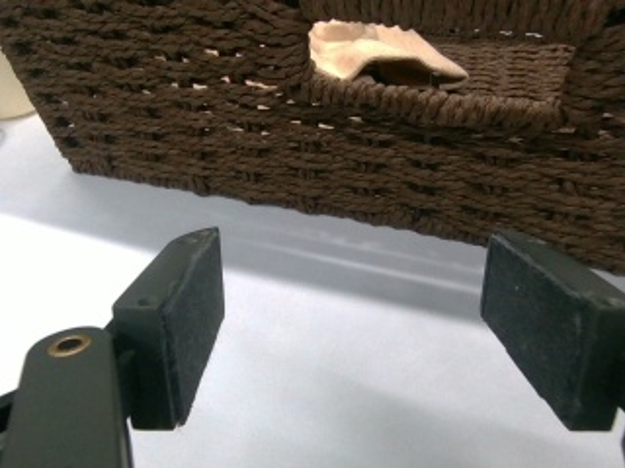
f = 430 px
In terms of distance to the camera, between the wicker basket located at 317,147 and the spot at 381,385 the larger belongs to the wicker basket located at 317,147.
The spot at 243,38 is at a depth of 14 cm.
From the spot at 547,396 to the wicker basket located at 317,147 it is 12 cm.
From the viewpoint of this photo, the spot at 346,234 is 18 cm away.
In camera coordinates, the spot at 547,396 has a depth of 8 cm.
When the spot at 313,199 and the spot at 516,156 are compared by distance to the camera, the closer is the spot at 516,156.
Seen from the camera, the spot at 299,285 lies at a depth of 16 cm.
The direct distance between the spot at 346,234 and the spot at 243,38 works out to 9 cm.
